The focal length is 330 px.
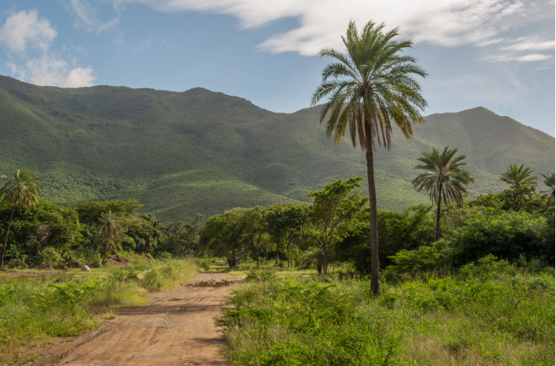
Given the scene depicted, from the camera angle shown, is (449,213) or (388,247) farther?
(449,213)

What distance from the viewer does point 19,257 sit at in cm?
4269

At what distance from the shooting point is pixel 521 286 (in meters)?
9.74

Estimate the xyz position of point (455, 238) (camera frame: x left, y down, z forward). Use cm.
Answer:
(-1098, 347, 2036)

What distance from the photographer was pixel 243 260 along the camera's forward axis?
73.1 metres

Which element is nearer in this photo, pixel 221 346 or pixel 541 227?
pixel 221 346

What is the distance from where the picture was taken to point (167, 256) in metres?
75.9

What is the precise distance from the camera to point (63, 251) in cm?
4916

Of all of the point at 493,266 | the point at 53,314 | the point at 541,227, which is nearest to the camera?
the point at 53,314

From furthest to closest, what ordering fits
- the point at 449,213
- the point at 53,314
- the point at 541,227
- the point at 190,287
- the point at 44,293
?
the point at 449,213, the point at 190,287, the point at 541,227, the point at 44,293, the point at 53,314

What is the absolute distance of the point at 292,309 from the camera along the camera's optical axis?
26.2 ft

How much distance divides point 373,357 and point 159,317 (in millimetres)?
9652

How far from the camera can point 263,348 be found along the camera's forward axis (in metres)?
5.58

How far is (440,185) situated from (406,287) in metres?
26.3

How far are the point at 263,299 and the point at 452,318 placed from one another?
515 centimetres

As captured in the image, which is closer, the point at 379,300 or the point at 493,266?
the point at 379,300

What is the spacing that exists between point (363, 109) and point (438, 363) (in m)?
11.4

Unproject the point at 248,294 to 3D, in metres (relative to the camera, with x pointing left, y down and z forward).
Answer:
(0.94, 3.52, 10.42)

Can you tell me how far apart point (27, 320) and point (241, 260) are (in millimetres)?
68840

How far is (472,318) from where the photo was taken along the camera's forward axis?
25.3 feet

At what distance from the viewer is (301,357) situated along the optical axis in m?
4.37

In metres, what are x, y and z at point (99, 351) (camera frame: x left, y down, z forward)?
(4.11, 3.88, 7.55)

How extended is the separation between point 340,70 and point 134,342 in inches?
513
